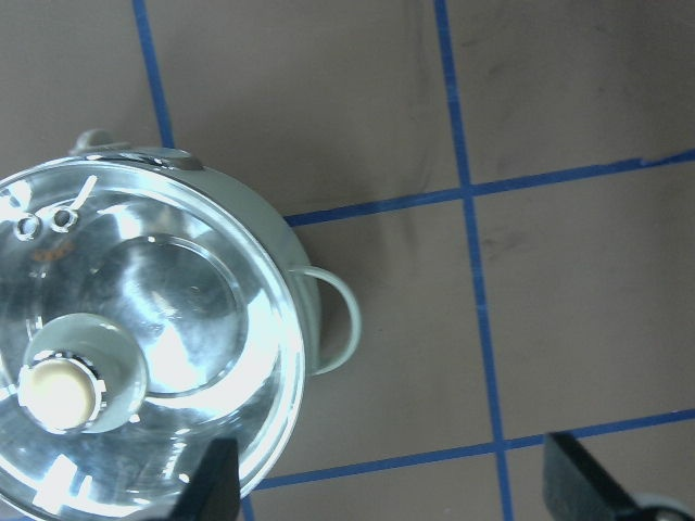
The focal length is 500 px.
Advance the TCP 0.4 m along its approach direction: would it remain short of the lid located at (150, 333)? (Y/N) N.
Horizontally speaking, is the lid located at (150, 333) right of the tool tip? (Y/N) N.
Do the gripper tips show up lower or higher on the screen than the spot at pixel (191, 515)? Higher.
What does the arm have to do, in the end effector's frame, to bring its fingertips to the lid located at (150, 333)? Left 0.172 m, down 0.022 m and forward 0.239 m.
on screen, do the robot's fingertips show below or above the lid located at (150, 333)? Below.
